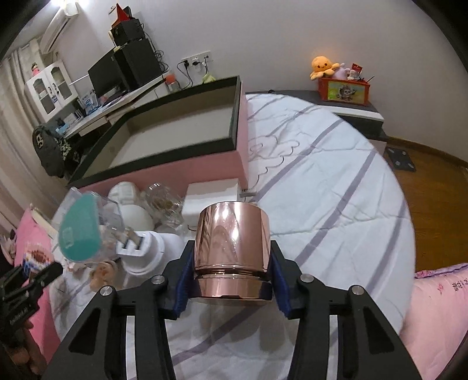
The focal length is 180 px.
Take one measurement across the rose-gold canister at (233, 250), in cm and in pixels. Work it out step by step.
True span ≈ 4.0 cm
Opposite edges: (195, 250), (269, 251)
Span in the image = √((269 - 195)² + (251 - 250)²) = 74 px
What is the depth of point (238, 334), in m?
0.097
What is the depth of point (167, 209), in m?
0.158
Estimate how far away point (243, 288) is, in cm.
7.6
